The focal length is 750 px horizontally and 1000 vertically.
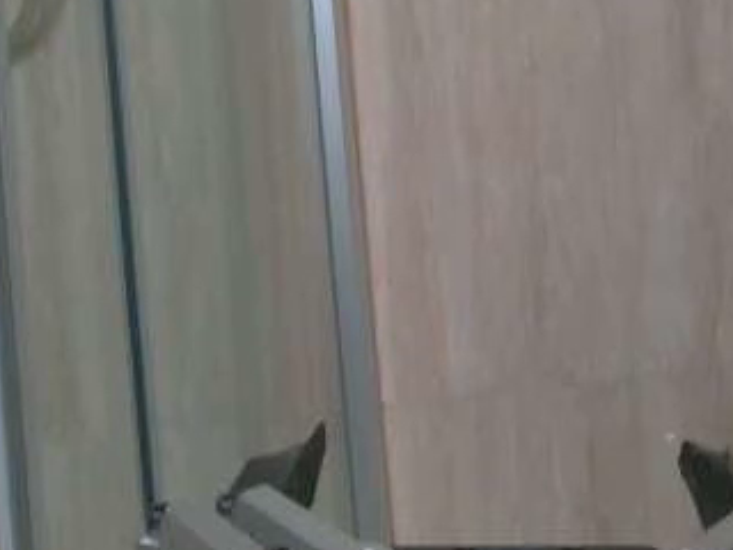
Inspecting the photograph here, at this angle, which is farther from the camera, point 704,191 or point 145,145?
point 704,191

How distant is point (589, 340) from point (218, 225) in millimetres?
374

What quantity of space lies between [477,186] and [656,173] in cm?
18.3

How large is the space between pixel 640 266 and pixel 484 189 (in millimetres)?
170

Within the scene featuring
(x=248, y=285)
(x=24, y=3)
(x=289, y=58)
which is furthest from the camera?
(x=289, y=58)

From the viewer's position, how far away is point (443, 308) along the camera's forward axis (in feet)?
2.538

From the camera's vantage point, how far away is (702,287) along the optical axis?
0.701 metres

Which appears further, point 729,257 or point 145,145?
point 729,257

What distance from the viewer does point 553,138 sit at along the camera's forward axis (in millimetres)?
748

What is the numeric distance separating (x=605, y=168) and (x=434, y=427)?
0.873 ft

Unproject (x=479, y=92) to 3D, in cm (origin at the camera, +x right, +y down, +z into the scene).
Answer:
(11.9, -14.4, 77.2)

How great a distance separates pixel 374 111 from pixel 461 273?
0.162 metres

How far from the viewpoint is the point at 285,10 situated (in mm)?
779

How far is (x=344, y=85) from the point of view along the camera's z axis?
80.2cm

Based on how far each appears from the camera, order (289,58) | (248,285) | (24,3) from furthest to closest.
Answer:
(289,58)
(248,285)
(24,3)

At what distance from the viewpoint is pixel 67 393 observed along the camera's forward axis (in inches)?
16.38

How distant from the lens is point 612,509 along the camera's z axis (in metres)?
0.714

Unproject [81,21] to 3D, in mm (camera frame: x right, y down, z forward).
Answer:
(-151, -102, 420)

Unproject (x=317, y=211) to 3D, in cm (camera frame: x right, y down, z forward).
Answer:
(-5.1, -5.1, 79.8)

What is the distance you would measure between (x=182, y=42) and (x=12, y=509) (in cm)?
24.5

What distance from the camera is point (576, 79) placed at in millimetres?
744

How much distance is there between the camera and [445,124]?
2.563ft
